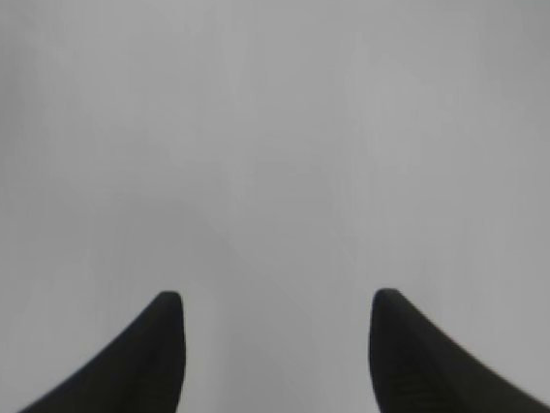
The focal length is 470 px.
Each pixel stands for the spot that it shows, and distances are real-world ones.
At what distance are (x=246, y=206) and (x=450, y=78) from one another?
0.403ft

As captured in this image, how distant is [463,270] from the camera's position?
0.23 metres

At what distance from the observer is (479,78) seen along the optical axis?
0.781 ft

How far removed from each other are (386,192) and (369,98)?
0.05 meters

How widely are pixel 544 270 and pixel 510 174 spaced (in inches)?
1.82

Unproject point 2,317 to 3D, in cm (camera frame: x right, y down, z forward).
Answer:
(-15.4, 6.3, 27.2)

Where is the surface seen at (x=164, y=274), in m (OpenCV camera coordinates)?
(-0.060, 0.037, 0.257)

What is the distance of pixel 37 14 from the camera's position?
0.970ft

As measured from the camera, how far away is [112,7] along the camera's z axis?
0.28 meters

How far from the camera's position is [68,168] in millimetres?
277

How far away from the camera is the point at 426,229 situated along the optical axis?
0.770 ft

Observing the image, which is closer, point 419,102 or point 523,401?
point 523,401

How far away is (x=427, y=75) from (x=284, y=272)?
0.409 ft

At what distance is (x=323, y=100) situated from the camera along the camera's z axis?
0.25 meters

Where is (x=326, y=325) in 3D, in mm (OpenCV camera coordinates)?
(25, 58, 239)

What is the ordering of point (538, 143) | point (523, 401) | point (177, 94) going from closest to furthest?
point (523, 401), point (538, 143), point (177, 94)

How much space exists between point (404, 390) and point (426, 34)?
7.98 inches

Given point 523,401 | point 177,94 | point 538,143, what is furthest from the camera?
point 177,94

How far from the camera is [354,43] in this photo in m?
0.25

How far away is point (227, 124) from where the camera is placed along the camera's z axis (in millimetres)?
261

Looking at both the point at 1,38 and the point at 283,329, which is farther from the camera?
the point at 1,38

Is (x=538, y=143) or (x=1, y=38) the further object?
(x=1, y=38)
